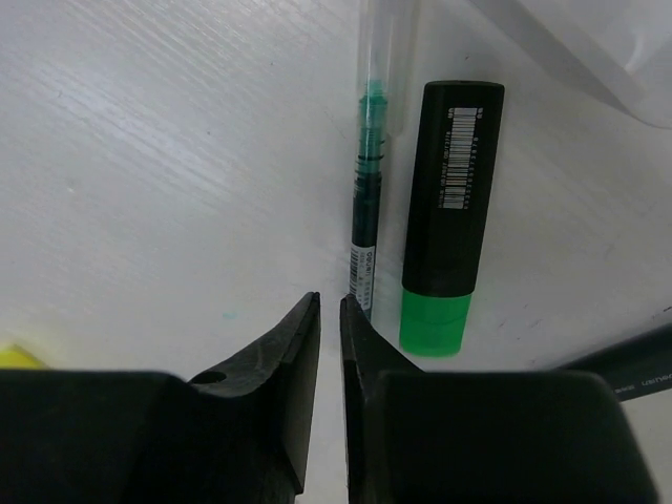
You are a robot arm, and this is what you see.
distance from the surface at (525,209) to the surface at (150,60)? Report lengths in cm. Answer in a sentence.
A straight line from the surface at (525,209) to the surface at (150,60) would be 13.7 cm long.
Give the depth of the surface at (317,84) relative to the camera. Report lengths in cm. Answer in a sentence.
The picture puts the surface at (317,84) at a depth of 13.1 cm.
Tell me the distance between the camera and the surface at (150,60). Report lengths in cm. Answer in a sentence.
In this image, the depth of the surface at (150,60) is roughly 12.9 cm.
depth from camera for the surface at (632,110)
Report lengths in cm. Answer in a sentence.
The camera sees the surface at (632,110) at a depth of 13.0 cm.
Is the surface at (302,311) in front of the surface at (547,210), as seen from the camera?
yep
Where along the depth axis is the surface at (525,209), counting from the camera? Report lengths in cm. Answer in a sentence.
The surface at (525,209) appears at a camera distance of 15.0 cm.
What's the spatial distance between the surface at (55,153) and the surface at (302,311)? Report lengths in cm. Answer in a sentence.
Going straight from the surface at (55,153) to the surface at (302,311) covers 10.9 cm.
